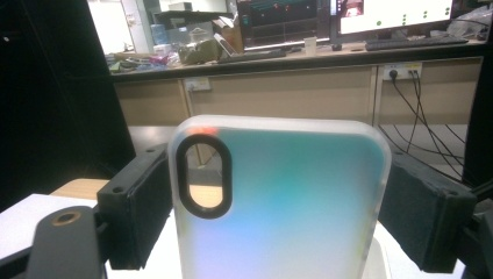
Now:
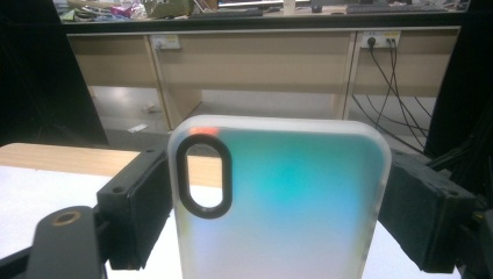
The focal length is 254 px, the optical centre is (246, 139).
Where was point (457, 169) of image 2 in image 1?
out of view
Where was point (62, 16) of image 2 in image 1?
[110, 68]
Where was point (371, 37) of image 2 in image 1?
[393, 70]
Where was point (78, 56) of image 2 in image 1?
[122, 101]
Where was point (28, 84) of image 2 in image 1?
[80, 127]
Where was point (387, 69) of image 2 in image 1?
[412, 98]
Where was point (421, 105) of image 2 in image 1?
[453, 132]
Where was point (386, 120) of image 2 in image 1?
[416, 148]
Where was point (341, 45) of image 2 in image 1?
[363, 79]
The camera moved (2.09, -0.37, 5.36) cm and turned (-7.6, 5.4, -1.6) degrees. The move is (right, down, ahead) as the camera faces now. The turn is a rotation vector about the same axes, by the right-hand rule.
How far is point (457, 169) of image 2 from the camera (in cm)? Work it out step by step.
Same point in image 1: out of view, so can't triangulate
Depth by eye ≈ 105.2 cm
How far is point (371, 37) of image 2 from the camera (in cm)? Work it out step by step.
Same point in image 1: (393, 70)
Lens distortion: small
Corrected for the turn = (393, 70) rotated by (7.6, -5.4, 1.6) degrees = (370, 41)
Parallax in y = 41 - 37 = 4 px, too small to triangulate
Depth by eye ≈ 127.3 cm
